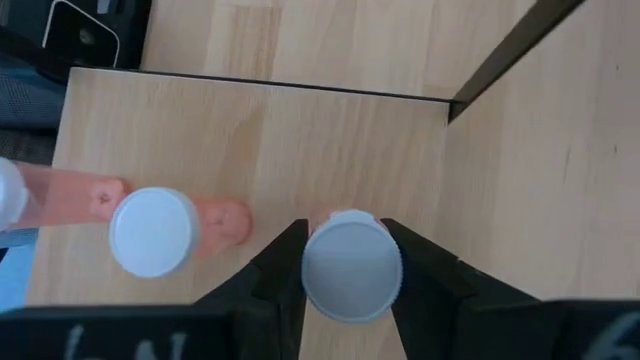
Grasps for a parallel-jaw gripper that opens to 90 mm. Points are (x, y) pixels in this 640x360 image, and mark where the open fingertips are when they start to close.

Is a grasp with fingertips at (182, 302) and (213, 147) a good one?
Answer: Yes

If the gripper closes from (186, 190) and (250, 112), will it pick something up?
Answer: No

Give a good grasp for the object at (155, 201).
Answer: [[196, 164], [207, 290]]

